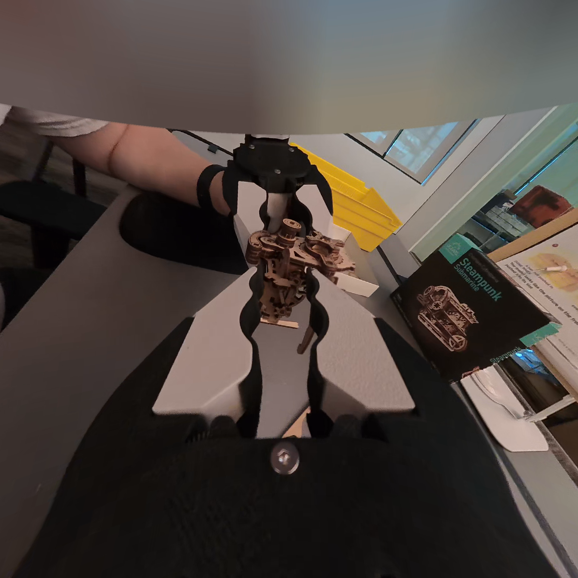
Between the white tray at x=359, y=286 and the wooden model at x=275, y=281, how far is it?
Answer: Between the wooden model at x=275, y=281 and the white tray at x=359, y=286, the distance is 33 cm.
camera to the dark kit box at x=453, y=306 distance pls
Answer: The range from the camera to the dark kit box at x=453, y=306 is 40 cm.
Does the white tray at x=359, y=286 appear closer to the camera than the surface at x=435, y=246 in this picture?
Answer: yep
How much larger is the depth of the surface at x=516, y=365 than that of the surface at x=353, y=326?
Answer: The extra depth of the surface at x=516, y=365 over the surface at x=353, y=326 is 220 cm.
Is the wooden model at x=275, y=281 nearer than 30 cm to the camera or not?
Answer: yep
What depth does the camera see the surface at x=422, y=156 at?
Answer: Along the camera's viewing axis, the surface at x=422, y=156 is 294 cm out.
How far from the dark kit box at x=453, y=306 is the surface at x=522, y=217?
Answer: The vector from the surface at x=522, y=217 to the dark kit box at x=453, y=306 has a length of 388 cm.
